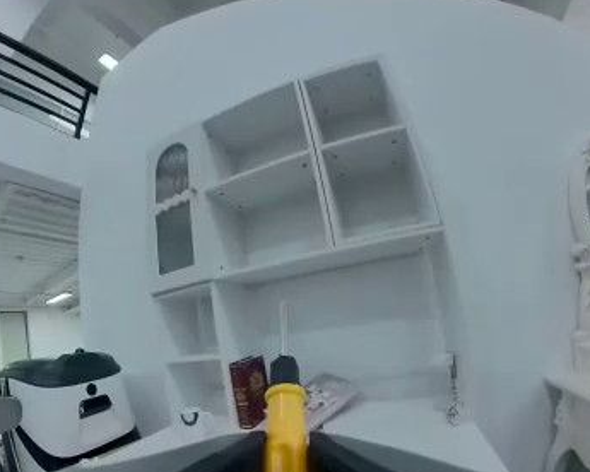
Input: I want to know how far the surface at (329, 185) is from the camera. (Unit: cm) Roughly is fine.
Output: 78 centimeters
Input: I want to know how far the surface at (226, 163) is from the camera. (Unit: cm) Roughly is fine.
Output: 116 centimeters
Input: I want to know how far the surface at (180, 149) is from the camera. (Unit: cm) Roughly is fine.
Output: 104 centimeters
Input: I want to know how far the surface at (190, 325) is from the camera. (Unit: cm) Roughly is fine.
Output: 102 centimeters
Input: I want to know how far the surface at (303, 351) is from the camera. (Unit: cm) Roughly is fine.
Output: 91 centimeters
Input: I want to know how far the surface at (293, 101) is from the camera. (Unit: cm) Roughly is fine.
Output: 102 centimeters
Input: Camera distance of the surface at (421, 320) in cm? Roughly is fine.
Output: 81 centimeters
